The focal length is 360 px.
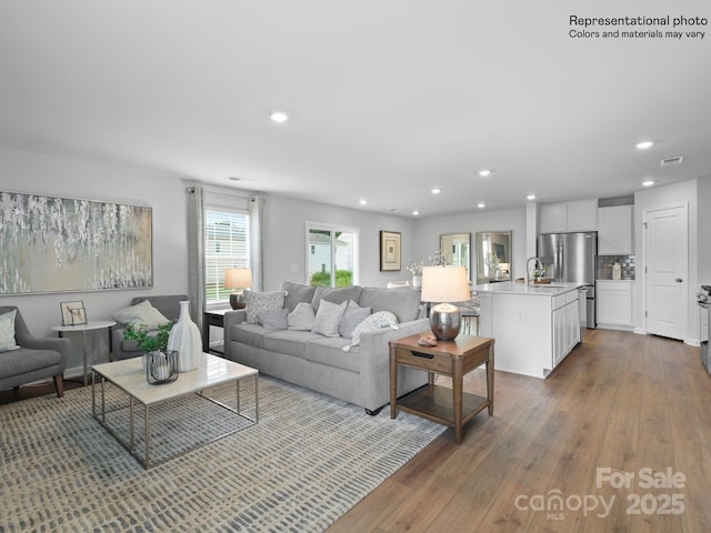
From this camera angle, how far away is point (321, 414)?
2.96m

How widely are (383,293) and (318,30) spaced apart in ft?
8.07

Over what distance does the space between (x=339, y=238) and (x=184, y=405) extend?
4.84m

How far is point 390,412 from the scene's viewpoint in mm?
2963

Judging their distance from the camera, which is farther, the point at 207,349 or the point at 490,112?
the point at 207,349

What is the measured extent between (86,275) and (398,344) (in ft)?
12.0

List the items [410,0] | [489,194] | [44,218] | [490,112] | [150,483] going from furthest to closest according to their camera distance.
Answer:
[489,194] > [44,218] > [490,112] > [150,483] > [410,0]

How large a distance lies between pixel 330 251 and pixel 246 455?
5149 mm

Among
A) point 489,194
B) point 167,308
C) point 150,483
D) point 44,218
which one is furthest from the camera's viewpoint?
point 489,194

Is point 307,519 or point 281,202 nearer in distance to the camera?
point 307,519

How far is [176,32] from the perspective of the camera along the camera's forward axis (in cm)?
182

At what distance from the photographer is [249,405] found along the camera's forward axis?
3.15m

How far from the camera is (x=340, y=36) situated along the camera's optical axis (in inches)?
72.9

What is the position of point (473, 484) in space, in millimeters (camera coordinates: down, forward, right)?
(1229, 2031, 666)

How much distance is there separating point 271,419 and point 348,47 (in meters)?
2.65

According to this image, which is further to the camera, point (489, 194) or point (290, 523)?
point (489, 194)

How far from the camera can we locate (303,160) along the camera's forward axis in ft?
13.3

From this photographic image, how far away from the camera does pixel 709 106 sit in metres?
2.67

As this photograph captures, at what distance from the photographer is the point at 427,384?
3.40m

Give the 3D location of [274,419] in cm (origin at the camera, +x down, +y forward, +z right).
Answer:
(121, 287, -64)

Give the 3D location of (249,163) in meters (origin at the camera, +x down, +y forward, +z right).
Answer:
(-1.19, 4.19, -1.23)

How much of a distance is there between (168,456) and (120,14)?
249cm

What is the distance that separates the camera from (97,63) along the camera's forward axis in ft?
6.89
